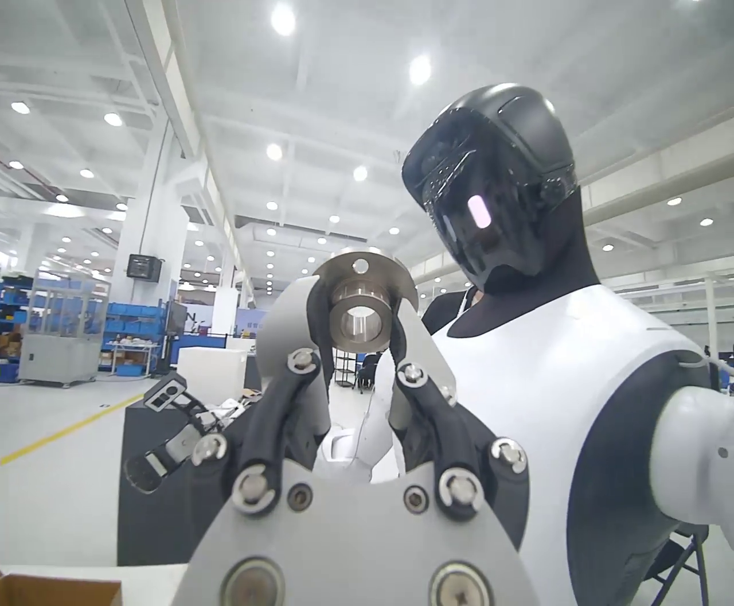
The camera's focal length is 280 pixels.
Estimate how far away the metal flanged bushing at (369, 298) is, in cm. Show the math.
Physical size: about 5.2 cm
Edges: (356, 249), (383, 348)
Apparent size = sqrt((383 - 356)^2 + (348 - 249)^2) = 103 px
Distance = focal length * physical size / apparent size = 280 * 5.2 / 103 = 14.1 cm
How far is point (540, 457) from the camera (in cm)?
19.2
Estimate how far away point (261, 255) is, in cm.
804.5
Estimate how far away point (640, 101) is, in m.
3.59
